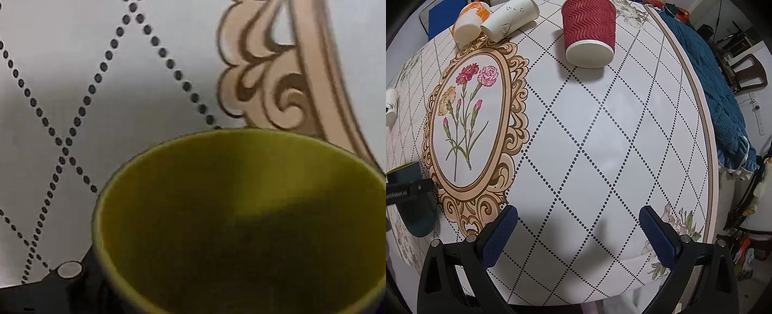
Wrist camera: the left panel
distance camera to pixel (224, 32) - 10.3 centimeters
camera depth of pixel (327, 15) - 9.6 centimeters
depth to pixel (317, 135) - 11.1 centimeters
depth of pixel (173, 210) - 10.1 centimeters
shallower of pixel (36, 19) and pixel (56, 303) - Pixel (56, 303)
